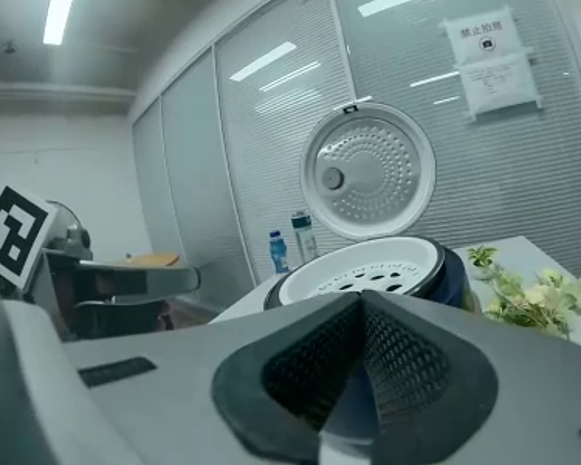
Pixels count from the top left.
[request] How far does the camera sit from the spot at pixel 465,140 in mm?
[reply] 764 mm
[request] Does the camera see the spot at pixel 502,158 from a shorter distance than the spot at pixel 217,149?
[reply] Yes
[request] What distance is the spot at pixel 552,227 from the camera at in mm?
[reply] 628 mm
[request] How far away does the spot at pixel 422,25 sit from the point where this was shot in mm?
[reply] 690 mm
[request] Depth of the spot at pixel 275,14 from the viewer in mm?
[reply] 1174 mm
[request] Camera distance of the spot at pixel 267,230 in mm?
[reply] 1683 mm
